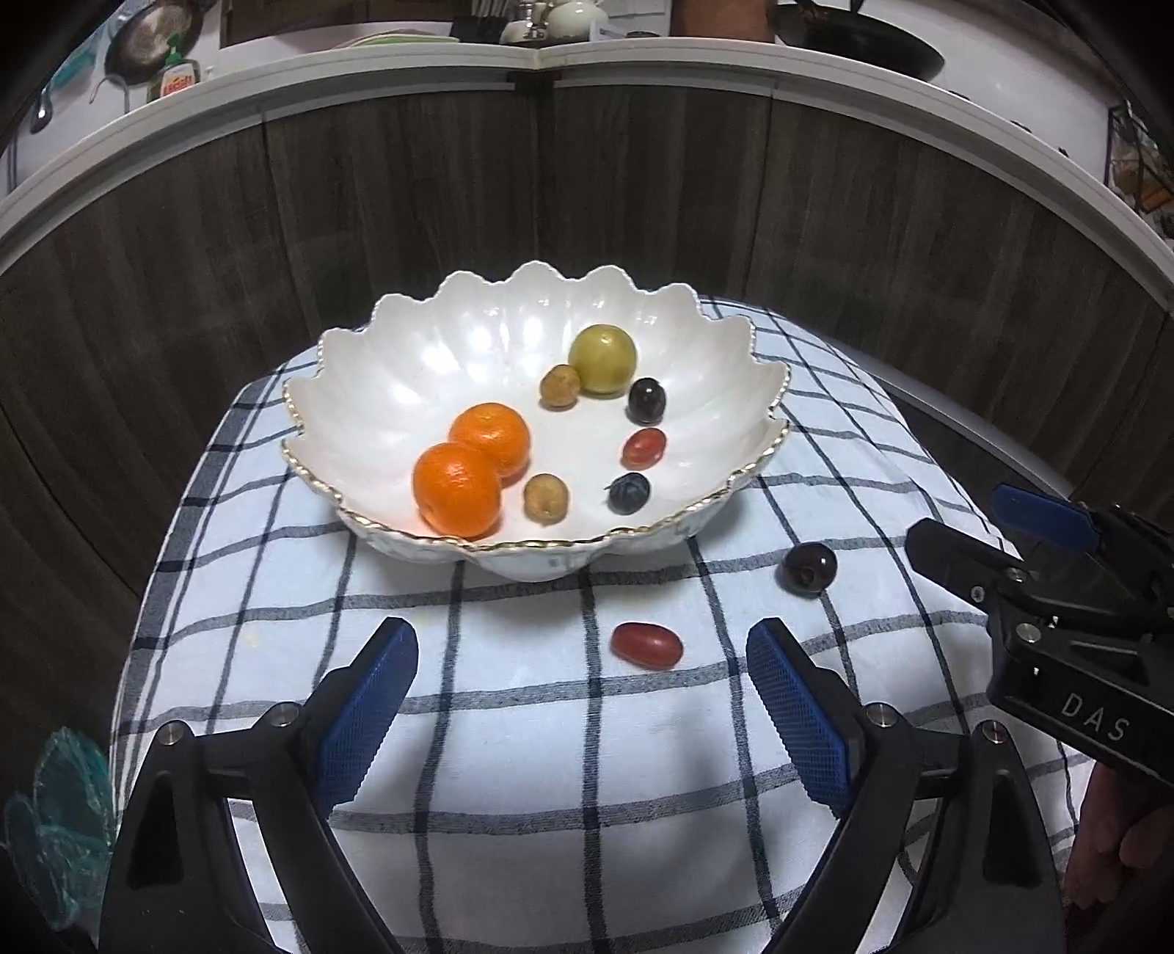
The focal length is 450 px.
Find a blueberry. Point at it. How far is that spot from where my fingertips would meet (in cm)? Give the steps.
Where the fingertips would meet: at (580, 617), depth ~ 13.1 cm
Blueberry: at (629, 492), depth ~ 22.2 cm
Forward = object depth - fingertip depth = 22.2 - 13.1 = 9.1 cm
Right of the fingertips ~ 2.4 cm
Down from the fingertips ~ -3.8 cm
Distance = sqrt(forward**2 + right**2 + down**2) = sqrt(9.1**2 + 2.4**2 + (-3.8)**2) = 10.1 cm
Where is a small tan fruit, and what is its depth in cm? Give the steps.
Location: (544, 494)
Edge pixels: (546, 473), (546, 525)
Apparent size = 525 - 473 = 52 px
Physical size ~ 2.5 cm
Depth = focal length * physical size / apparent size = 450 * 2.5 / 52 = 21.6 cm
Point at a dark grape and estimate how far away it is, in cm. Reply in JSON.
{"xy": [808, 568], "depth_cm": 19.2}
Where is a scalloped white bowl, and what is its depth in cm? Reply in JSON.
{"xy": [389, 385], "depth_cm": 28.2}
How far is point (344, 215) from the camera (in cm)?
41.3
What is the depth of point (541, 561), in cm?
14.8
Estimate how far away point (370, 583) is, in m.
0.20
